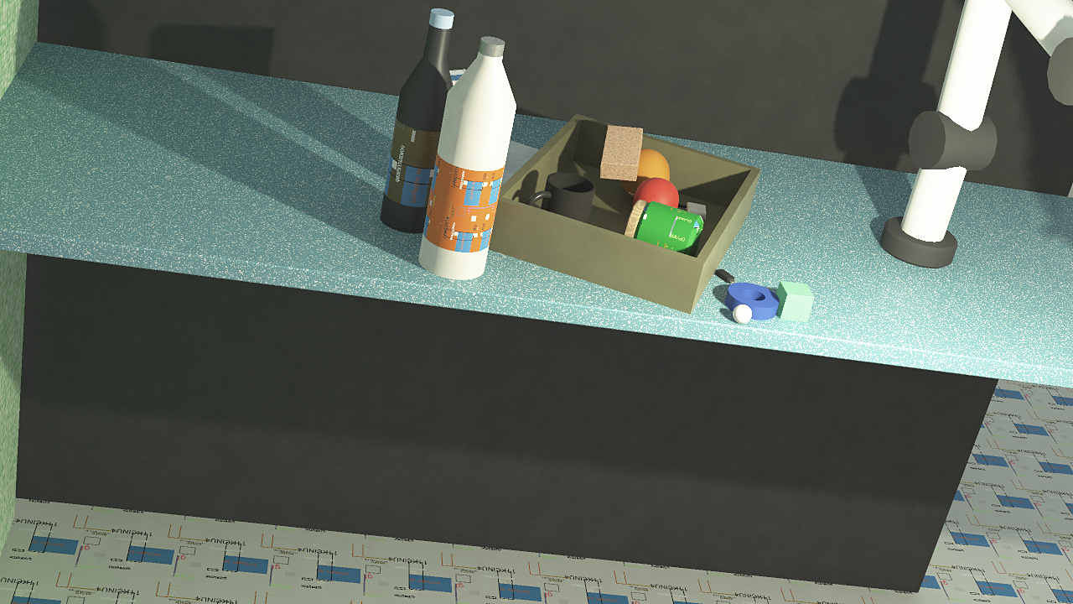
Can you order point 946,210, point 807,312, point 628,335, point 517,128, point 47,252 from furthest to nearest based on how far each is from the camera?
point 628,335 > point 517,128 > point 946,210 > point 807,312 > point 47,252

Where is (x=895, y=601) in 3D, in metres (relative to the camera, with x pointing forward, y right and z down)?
(3.227, 0.736, 0.614)

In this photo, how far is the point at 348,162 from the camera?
7.579 feet

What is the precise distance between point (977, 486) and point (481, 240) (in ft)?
6.793

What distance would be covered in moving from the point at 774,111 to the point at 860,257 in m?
0.463

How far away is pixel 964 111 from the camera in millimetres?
2286

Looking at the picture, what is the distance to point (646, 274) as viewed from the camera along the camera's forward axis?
6.825ft

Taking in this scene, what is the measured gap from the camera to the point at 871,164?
2.796 meters

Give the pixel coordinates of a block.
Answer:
[794,301]

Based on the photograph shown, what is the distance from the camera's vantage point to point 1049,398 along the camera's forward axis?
4183mm

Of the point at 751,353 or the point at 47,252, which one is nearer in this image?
the point at 47,252

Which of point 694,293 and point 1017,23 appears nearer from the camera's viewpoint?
point 694,293

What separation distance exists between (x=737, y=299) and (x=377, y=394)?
1021 mm

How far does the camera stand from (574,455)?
3.037m

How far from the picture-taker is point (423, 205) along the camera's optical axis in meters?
2.123

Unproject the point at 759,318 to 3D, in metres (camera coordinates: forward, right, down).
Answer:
(2.105, 0.298, 0.022)

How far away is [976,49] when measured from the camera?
225.3cm

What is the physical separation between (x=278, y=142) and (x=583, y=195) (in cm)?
48.6
